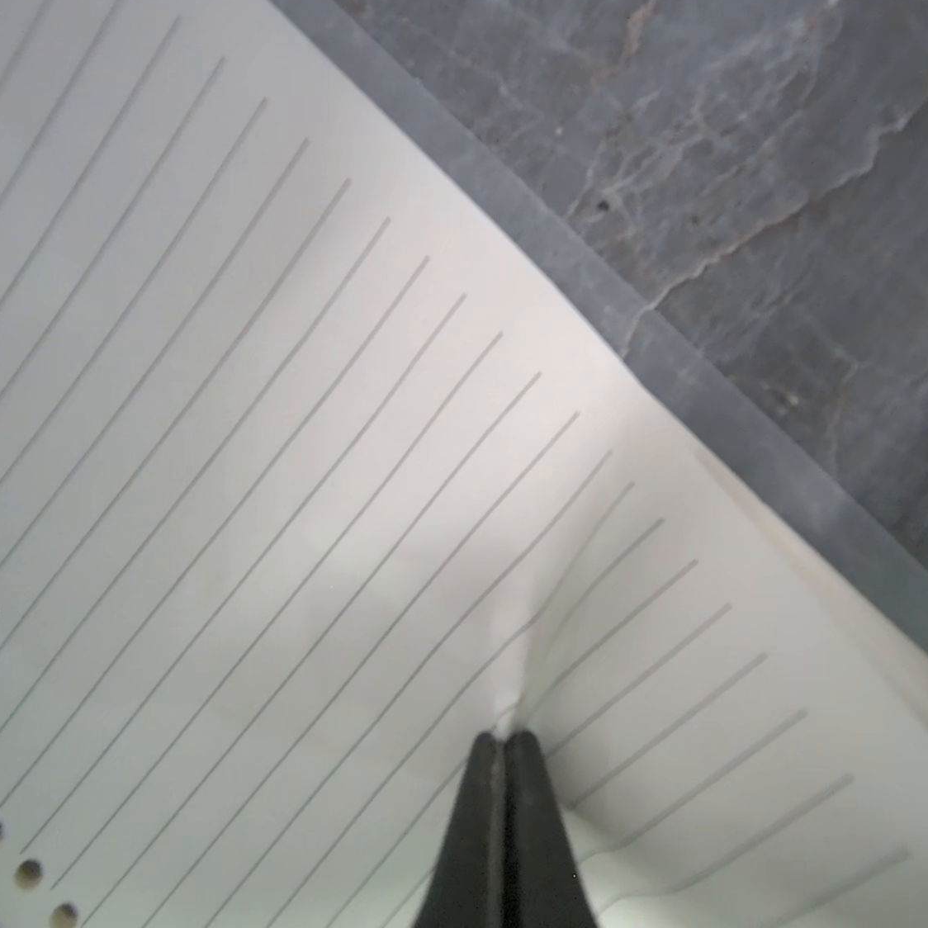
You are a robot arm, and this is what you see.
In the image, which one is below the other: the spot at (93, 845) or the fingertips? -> the spot at (93, 845)
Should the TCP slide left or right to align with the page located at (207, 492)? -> left
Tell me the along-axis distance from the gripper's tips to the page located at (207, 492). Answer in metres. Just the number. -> 0.020
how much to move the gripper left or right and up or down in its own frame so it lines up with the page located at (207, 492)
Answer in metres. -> 0.053 to the left / 0.036 up
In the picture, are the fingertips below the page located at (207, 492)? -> yes
